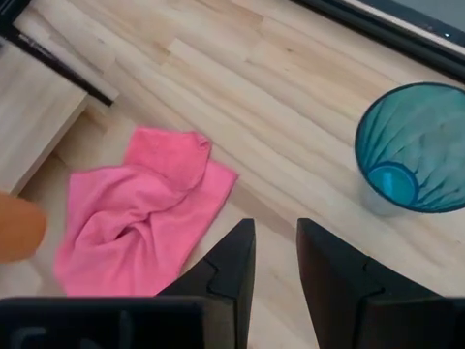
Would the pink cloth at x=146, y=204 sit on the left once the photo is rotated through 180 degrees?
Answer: no
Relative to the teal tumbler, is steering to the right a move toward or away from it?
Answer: toward
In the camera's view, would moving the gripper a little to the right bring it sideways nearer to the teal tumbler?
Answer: yes
